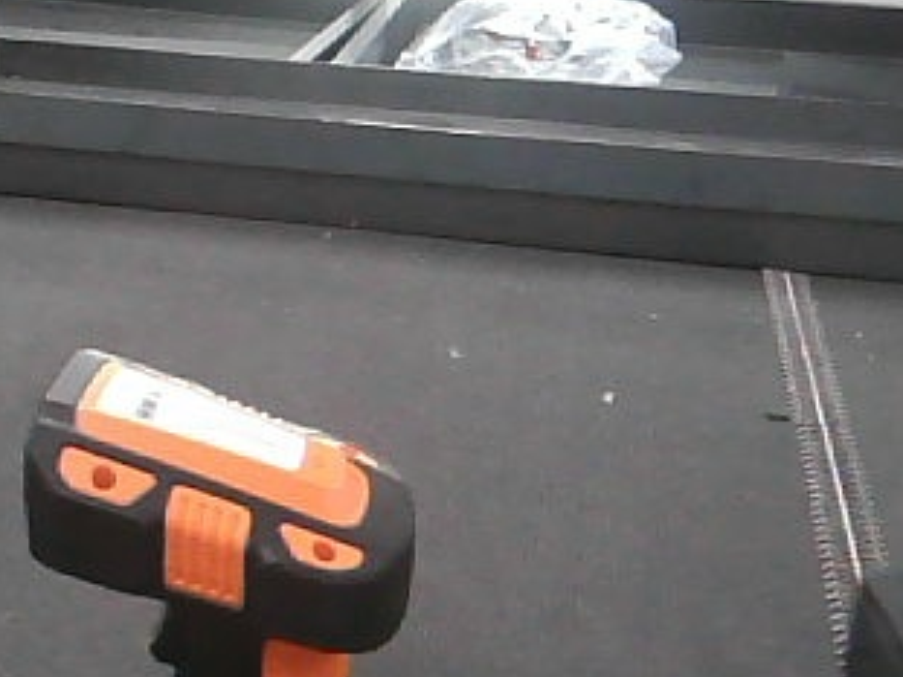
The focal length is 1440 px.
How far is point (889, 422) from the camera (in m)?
0.761
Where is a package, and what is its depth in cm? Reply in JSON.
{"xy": [524, 24], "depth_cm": 167.1}
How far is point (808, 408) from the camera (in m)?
0.773
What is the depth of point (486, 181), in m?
0.970
